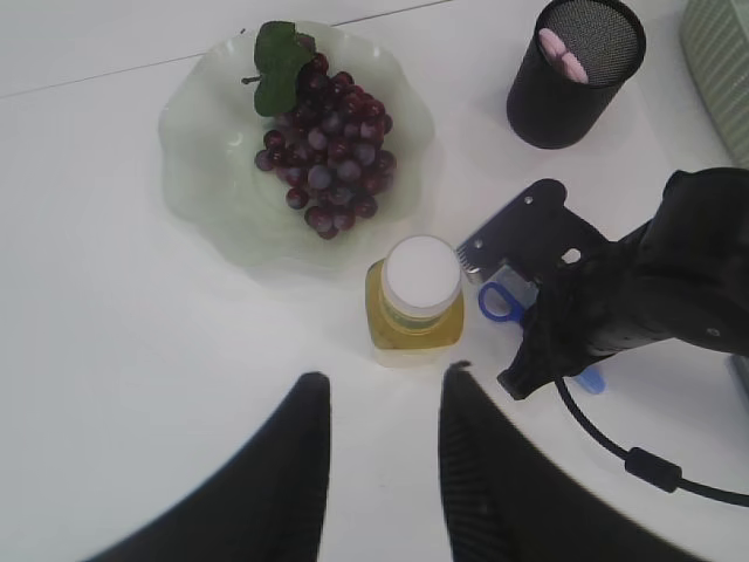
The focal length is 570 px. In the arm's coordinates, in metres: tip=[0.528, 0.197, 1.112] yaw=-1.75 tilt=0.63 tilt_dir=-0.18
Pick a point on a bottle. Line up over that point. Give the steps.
Bottle: pixel (418, 293)
Spot straight below the gripper: (377, 414)
Error right in the picture ≈ 0.018 m
Error up in the picture ≈ 0.056 m
Picture right, in the arm's axes = (cos(yaw), sin(yaw)) = (cos(-1.75), sin(-1.75)) = (-0.178, -0.984)
Picture up, in the arm's axes = (-sin(yaw), cos(yaw)) = (0.984, -0.178)
Move = error right · picture right + error up · picture up = 0.018 · (-0.178, -0.984) + 0.056 · (0.984, -0.178) = (0.052, -0.028) m
Goal = tip + move = (0.528, 0.197) + (0.052, -0.028) = (0.580, 0.169) m
Length of the move = √(0.052² + (-0.028)²) = 0.059 m
Already lined up (within 0.02 m)? 0.059 ≥ 0.02, so no
